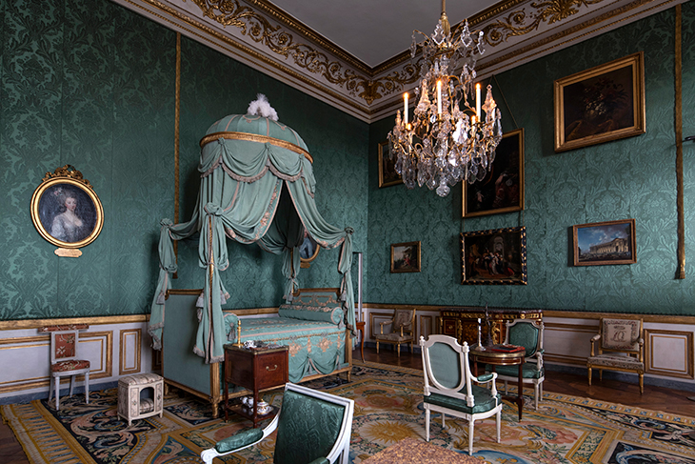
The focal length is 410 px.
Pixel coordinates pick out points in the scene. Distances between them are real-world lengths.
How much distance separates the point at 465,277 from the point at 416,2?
523cm

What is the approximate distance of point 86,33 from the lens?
19.6ft

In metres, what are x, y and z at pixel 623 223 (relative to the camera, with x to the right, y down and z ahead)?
(4.34, -0.13, 6.53)

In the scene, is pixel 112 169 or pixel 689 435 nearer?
pixel 689 435

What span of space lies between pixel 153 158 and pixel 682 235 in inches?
316

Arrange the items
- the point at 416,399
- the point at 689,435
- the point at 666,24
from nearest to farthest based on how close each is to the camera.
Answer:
1. the point at 689,435
2. the point at 416,399
3. the point at 666,24

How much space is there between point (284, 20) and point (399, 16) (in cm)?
220

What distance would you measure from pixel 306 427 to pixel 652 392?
18.8 feet

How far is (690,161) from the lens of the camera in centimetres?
602

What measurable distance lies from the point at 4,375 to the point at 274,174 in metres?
4.10

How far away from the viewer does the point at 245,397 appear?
15.3 ft

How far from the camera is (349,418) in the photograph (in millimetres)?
2125

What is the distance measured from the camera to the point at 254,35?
26.0ft

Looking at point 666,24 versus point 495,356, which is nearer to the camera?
point 495,356

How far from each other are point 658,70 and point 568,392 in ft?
16.5

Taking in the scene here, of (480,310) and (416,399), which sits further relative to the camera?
(480,310)

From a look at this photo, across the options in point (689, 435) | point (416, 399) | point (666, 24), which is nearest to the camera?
point (689, 435)

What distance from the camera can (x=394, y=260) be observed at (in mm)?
9719

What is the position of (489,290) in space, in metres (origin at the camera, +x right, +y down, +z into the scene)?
(2.74, 1.12, 7.96)

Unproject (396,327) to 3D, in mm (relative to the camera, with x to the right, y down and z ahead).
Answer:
(1070, 2077, 9039)

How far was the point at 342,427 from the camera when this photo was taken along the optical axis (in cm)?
211

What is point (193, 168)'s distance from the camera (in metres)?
7.01

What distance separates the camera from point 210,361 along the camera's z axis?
15.4ft
